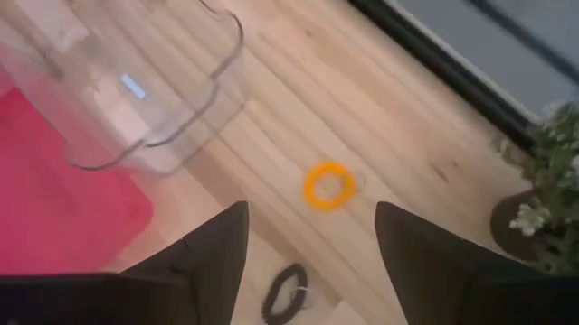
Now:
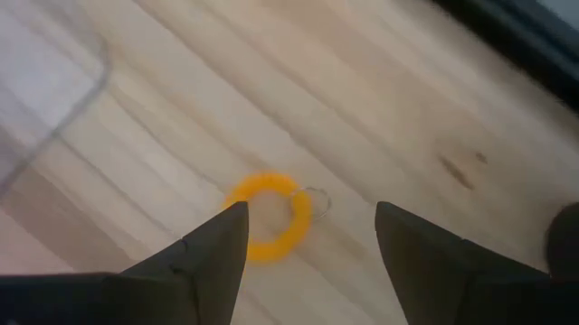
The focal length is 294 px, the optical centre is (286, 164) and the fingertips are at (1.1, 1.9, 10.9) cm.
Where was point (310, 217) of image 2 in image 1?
[353, 188]
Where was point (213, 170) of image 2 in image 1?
[300, 159]
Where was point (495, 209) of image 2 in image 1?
[461, 196]
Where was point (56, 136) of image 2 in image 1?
[217, 134]
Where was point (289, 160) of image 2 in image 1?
[344, 156]
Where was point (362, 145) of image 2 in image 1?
[385, 152]
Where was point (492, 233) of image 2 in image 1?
[460, 211]
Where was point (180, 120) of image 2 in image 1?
[284, 130]
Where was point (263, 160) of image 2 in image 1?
[329, 155]
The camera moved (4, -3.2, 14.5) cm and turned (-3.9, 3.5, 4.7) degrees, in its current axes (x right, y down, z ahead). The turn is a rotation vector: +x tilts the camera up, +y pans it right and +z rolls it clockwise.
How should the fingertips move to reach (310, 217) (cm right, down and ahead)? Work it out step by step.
In image 1: (353, 188)
Lens distortion: small
Corrected for the turn = (353, 188) rotated by (3.9, -3.5, -4.7) degrees = (335, 163)
Disparity in y = 163 - 217 = -54 px
Pixels from centre = 163 - 164 = -1 px
Depth = (focal length * move down - pixels from centre * move ahead) / disparity = (294 * (-3.2) - (-1) * 14.5) / (-54) = (-940.8 - (-14.5)) / (-54) = -926.3 / (-54) = 17.2 cm
Right of the camera = (x - centre x) * depth / focal length = (310 - 286) * 17.2 / 294 = 1.4 cm
Down from the camera = (y - centre y) * depth / focal length = (217 - 164) * 17.2 / 294 = 3.1 cm
From the fingertips = (right, down, depth) - fingertips = (1.4, 3.1, 17.2) - (1.1, 1.9, 10.9) = (0.3, 1.2, 6.3) cm
If I closed now, would that point be between the fingertips? no
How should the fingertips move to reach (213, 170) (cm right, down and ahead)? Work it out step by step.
In image 1: (300, 159)
Lens distortion: small
Corrected for the turn = (300, 159) rotated by (3.9, -3.5, -4.7) degrees = (281, 139)
Disparity in x = 281 - 213 = 68 px
Pixels from centre = 281 - 286 = -5 px
Depth = (focal length * move right - pixels from centre * move ahead) / disparity = (294 * 4 - (-5) * 14.5) / 68 = (1176 - (-72.5)) / 68 = 1248.5 / 68 = 18.4 cm
Right of the camera = (x - centre x) * depth / focal length = (213 - 286) * 18.4 / 294 = -4.6 cm
Down from the camera = (y - centre y) * depth / focal length = (170 - 164) * 18.4 / 294 = 0.4 cm
From the fingertips = (right, down, depth) - fingertips = (-4.6, 0.4, 18.4) - (1.1, 1.9, 10.9) = (-5.7, -1.5, 7.5) cm
If I closed now, would that point be between the fingertips? no
